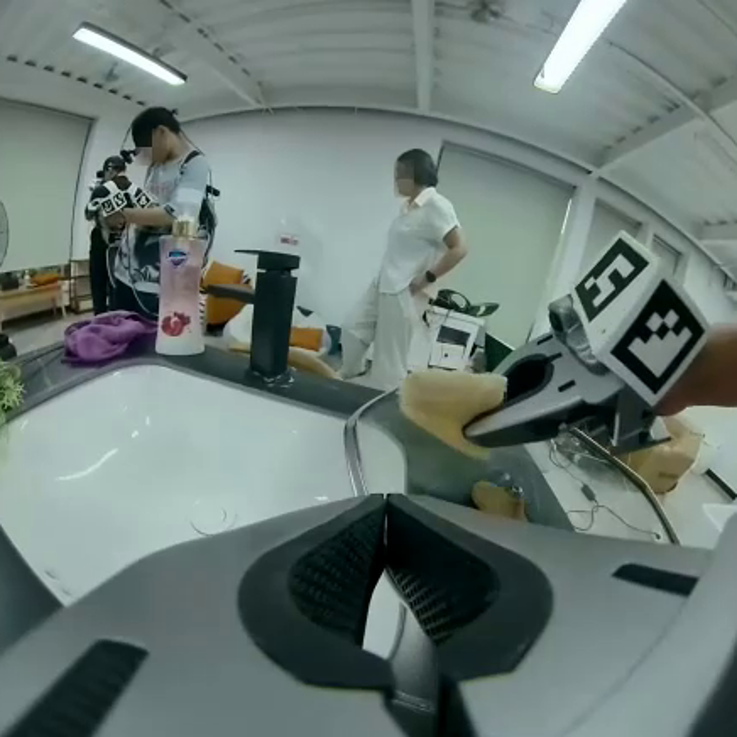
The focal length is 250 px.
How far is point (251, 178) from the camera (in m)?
2.530
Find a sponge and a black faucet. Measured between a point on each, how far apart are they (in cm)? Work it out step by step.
Sponge: pixel (440, 403), depth ≈ 21.0 cm
Black faucet: pixel (271, 298), depth ≈ 31.1 cm
Gap in the image plane ≈ 22.7 cm
Depth gap = 31.1 - 21.0 = 10.1 cm
Distance = √(gap in the image plane² + depth gap²) = √(22.7² + 10.1²) = 24.8 cm
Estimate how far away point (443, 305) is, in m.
2.291
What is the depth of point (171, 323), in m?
0.323
